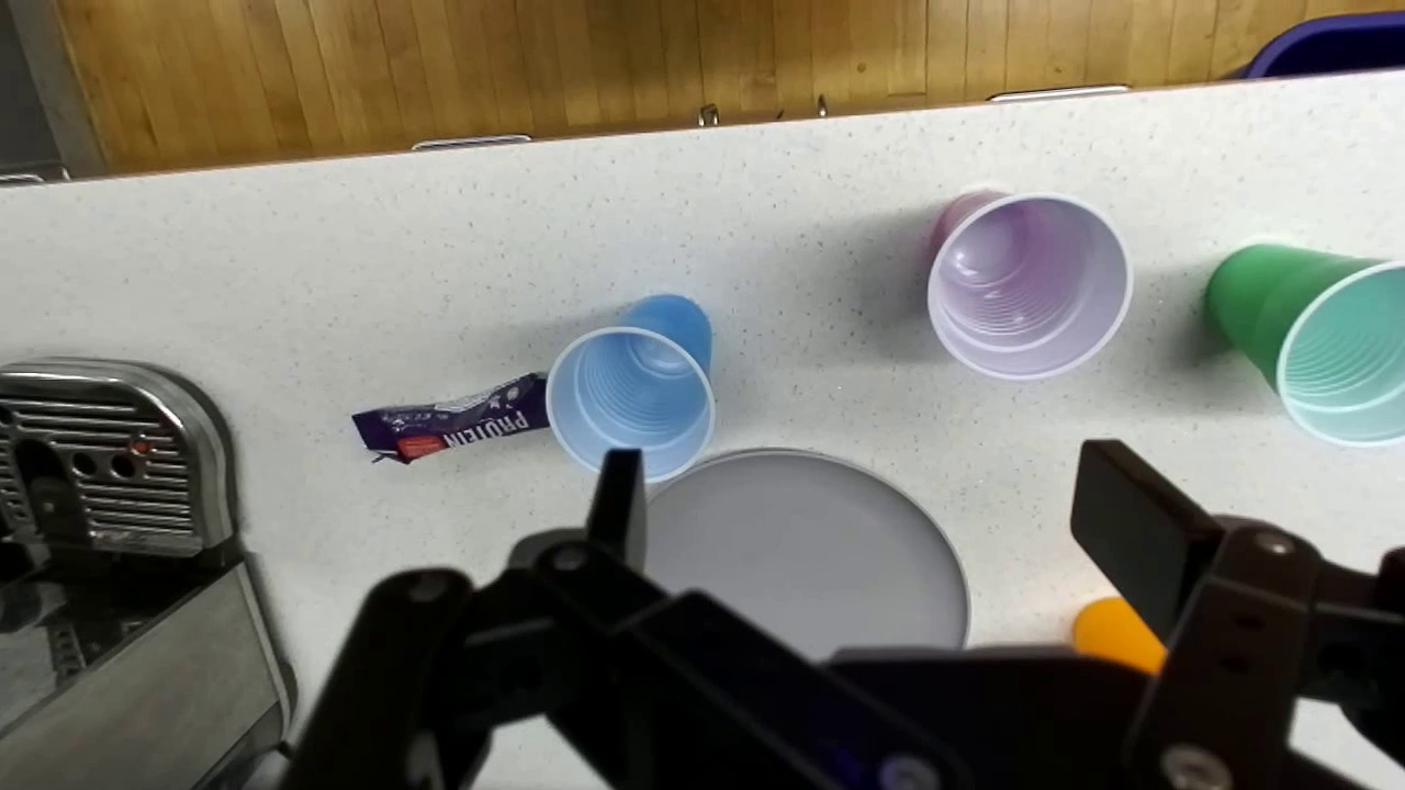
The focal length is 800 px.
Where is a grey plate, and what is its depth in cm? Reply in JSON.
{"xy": [787, 533], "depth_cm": 57.4}
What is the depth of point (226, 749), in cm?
58.9
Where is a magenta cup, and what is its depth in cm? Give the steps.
Pixel: (1032, 272)
Endpoints: (1023, 379), (1037, 193)
Size in the image = √((1037 - 1023)² + (379 - 193)²) = 187 px
Actual size ≈ 10.0 cm
Depth = focal length · actual size / size in the image = 800 · 10.0 / 187 = 42.8 cm
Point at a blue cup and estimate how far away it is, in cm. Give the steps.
Pixel: (627, 380)
Endpoints: (545, 394), (709, 385)
Size in the image = √((709 - 545)² + (394 - 385)²) = 164 px
Actual size ≈ 9.5 cm
Depth = focal length · actual size / size in the image = 800 · 9.5 / 164 = 46.3 cm
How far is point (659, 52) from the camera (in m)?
1.236
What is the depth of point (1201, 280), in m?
0.477
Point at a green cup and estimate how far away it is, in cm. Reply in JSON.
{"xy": [1304, 305], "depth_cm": 36.6}
